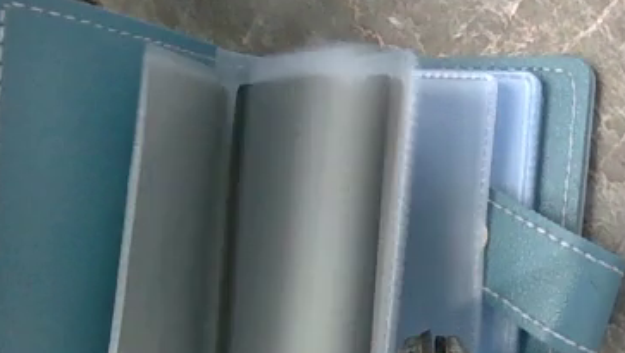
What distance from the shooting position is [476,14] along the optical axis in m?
0.17

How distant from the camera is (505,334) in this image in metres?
0.15

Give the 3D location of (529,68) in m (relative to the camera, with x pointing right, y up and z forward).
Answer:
(0.046, 0.023, 0.156)

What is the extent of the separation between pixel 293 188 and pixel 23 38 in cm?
5.7

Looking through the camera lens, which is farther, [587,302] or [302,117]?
[302,117]

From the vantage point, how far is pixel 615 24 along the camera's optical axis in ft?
0.49

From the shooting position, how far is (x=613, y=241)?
0.15 m

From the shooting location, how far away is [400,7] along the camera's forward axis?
17.5 cm

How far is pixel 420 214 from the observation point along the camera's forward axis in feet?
0.52

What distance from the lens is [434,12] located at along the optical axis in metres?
0.17

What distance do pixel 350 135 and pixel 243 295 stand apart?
0.148 ft

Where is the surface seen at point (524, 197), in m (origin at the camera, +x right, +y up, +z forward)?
(0.044, -0.004, 0.150)

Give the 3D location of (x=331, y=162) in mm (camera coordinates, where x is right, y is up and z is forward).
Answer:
(5, 3, 160)

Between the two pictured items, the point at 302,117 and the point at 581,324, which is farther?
the point at 302,117

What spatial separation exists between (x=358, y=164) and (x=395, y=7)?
0.136 ft

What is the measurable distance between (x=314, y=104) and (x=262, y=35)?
0.04m

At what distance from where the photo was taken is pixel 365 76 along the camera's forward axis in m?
0.16

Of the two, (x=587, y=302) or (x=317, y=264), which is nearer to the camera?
(x=587, y=302)

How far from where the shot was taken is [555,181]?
15.0 centimetres

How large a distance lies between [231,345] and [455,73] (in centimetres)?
7.9
